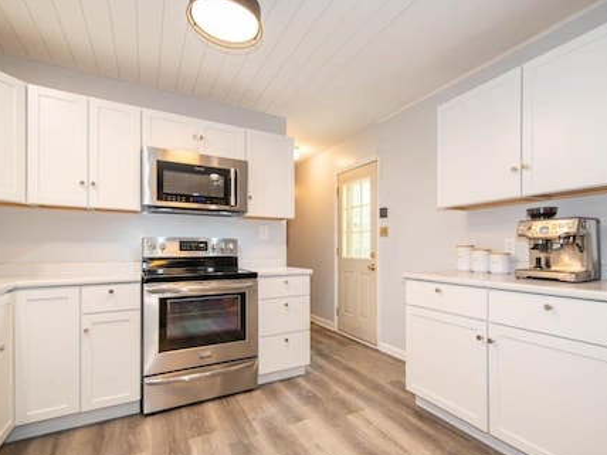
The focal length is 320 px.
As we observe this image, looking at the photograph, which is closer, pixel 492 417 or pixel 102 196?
pixel 492 417

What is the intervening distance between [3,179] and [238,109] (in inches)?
75.7

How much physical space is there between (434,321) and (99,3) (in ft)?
9.12

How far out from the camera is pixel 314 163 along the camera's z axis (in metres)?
5.02

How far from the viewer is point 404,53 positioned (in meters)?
2.35

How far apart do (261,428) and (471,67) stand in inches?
120

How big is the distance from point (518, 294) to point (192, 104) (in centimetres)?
310

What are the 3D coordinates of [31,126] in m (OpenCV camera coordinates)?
(-1.78, -0.65, 2.36)

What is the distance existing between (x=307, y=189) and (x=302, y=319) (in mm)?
2782

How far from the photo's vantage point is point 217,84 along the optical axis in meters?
2.95

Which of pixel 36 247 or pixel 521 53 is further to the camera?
pixel 36 247

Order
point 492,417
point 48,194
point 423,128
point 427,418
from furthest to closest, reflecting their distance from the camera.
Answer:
point 423,128 → point 48,194 → point 427,418 → point 492,417

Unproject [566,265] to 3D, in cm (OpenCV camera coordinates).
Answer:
(148, 22, 164)

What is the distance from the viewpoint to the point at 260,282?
271cm

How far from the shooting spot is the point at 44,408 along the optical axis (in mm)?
2019

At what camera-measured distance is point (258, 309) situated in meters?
2.66

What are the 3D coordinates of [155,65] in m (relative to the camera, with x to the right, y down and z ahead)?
(-1.13, -1.25, 2.71)

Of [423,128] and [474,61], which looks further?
[423,128]

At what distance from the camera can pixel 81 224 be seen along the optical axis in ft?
8.91

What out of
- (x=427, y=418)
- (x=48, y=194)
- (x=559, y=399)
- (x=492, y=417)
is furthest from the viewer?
(x=48, y=194)

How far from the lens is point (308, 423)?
6.66ft

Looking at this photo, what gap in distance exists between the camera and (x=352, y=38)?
222 cm

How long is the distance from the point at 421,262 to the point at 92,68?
321 centimetres
